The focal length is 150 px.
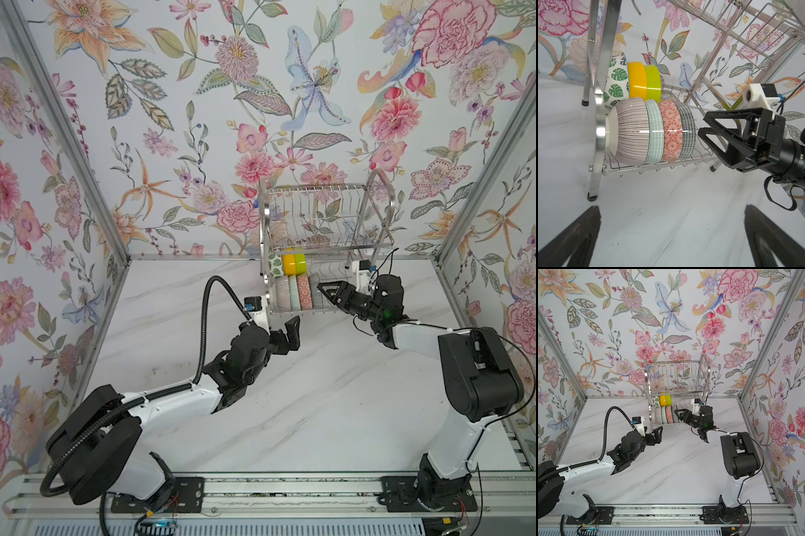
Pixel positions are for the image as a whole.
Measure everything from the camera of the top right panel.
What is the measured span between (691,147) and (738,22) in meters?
0.461

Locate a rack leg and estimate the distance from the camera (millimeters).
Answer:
(593, 196), 249 millimeters

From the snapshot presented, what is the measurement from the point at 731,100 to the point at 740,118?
0.581 m

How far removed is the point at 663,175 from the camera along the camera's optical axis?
352 mm

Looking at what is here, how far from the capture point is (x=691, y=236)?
0.954 feet

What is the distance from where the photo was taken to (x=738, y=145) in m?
0.199

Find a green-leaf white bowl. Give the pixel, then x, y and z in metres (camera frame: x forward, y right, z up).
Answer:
(617,81), at (0.271, -0.098, 0.089)

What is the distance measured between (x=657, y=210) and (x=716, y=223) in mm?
138

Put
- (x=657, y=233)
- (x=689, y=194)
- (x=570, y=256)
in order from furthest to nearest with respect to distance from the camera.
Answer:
(x=689, y=194) > (x=657, y=233) > (x=570, y=256)

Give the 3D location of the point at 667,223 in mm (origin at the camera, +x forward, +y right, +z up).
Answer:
(287, -7, -158)

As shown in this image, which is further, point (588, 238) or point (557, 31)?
point (557, 31)

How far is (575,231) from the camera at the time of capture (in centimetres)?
7.4

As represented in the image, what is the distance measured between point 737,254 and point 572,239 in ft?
1.135

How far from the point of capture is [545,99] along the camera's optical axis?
34.5cm

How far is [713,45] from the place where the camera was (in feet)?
1.710

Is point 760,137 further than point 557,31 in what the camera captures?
No

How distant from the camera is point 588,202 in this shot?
253 mm

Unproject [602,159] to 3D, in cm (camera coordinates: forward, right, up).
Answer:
(19.5, -8.9, -3.1)

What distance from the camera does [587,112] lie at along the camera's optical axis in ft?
1.219

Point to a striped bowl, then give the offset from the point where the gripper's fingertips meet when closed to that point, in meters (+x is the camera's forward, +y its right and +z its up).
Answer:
(632,132), offset (0.118, -0.055, 0.051)
